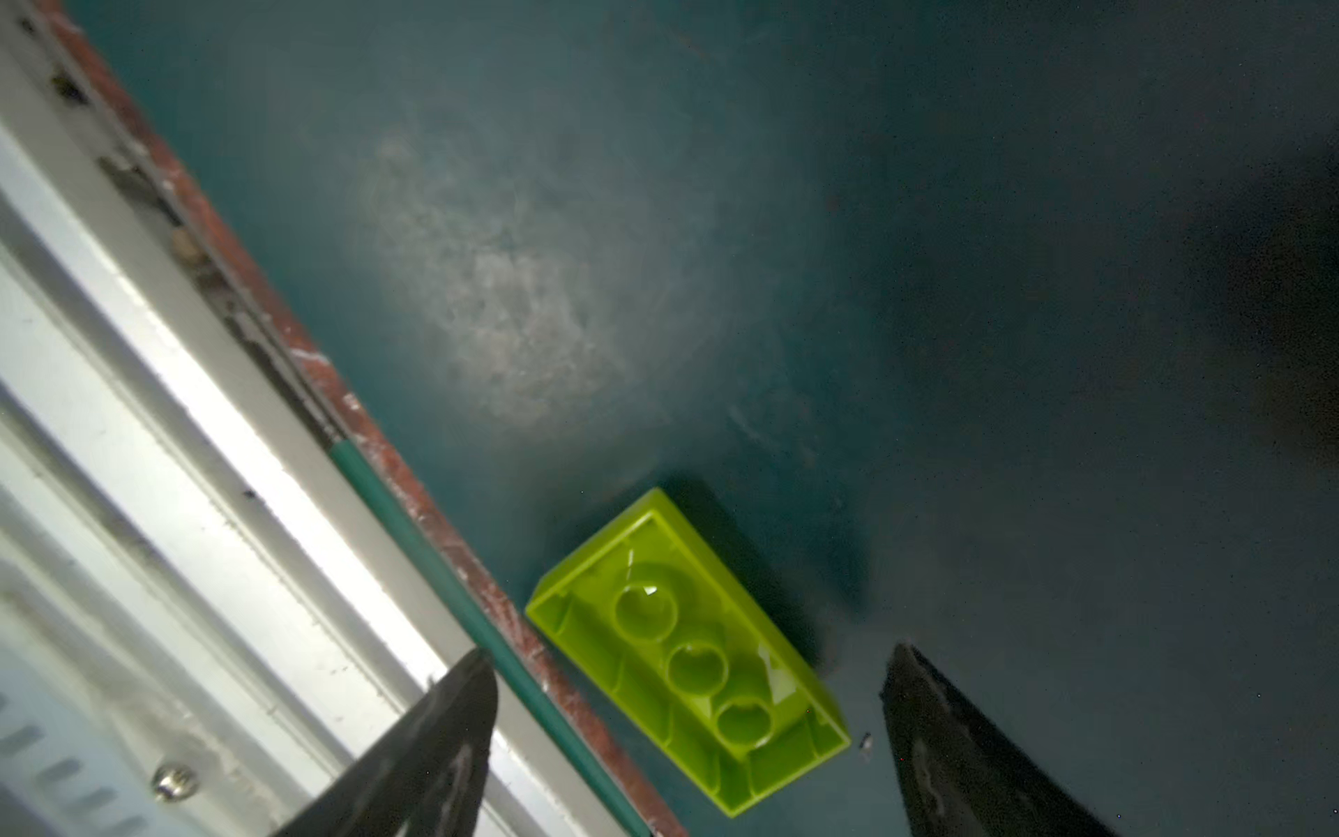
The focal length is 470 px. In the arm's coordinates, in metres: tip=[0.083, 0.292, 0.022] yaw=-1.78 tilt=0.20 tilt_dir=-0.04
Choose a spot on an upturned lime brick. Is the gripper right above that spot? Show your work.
Upturned lime brick: at (696, 670)
Going straight down, the gripper lands at: (686, 670)
Error right in the image ≈ 0.002 m
Error up in the image ≈ -0.002 m
Image right, in the arm's axes = (cos(yaw), sin(yaw)) = (cos(-1.78), sin(-1.78)) = (-0.208, -0.978)
Image up, in the arm's axes = (-sin(yaw), cos(yaw)) = (0.978, -0.208)
Move = error right × image right + error up × image up = 0.002 × (-0.208, -0.978) + (-0.002) × (0.978, -0.208) = (-0.002, -0.002) m
New position = tip + move = (0.083, 0.292) + (-0.002, -0.002) = (0.081, 0.290) m
Length of the move = √((-0.002)² + (-0.002)²) = 0.003 m
Lined up (within 0.02 m)? 0.003 < 0.02, so yes
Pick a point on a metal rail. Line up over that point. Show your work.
Metal rail: at (217, 448)
Going straight down, the gripper lands at: (686, 670)
Error right in the image ≈ -0.098 m
Error up in the image ≈ 0.041 m
Image right, in the arm's axes = (cos(yaw), sin(yaw)) = (cos(-1.78), sin(-1.78)) = (-0.208, -0.978)
Image up, in the arm's axes = (-sin(yaw), cos(yaw)) = (0.978, -0.208)
Move = error right × image right + error up × image up = -0.098 × (-0.208, -0.978) + 0.041 × (0.978, -0.208) = (0.060, 0.087) m
New position = tip + move = (0.083, 0.292) + (0.060, 0.087) = (0.143, 0.379) m
Length of the move = √(0.060² + 0.087²) = 0.106 m
Lined up already (within 0.02 m)? 0.106 ≥ 0.02, so no
